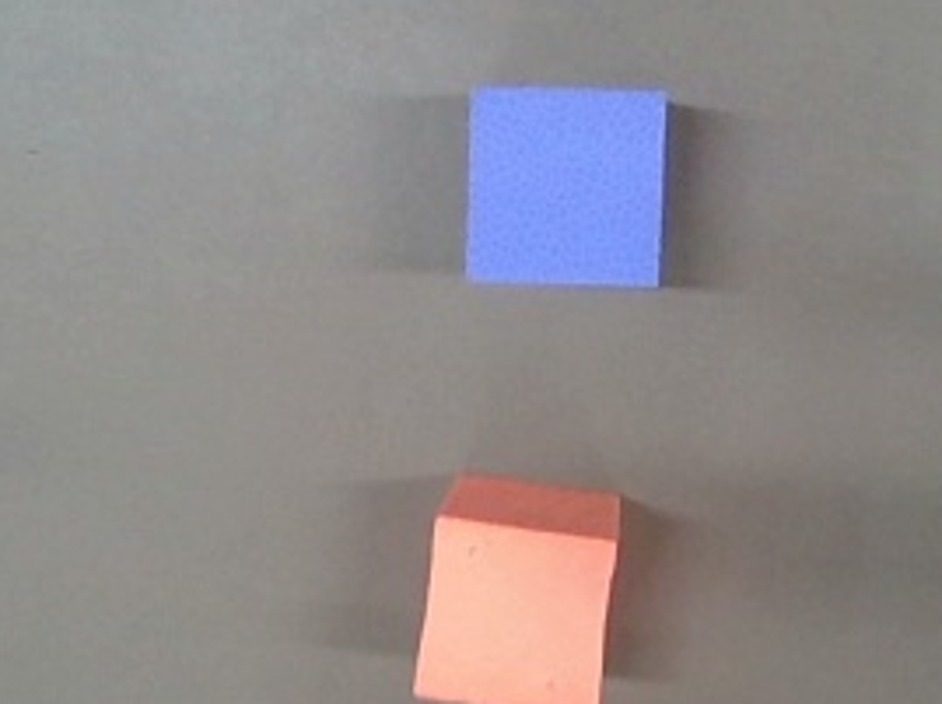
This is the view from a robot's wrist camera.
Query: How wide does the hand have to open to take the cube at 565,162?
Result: 5.9 centimetres.
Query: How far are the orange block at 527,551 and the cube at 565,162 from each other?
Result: 12.5 centimetres.
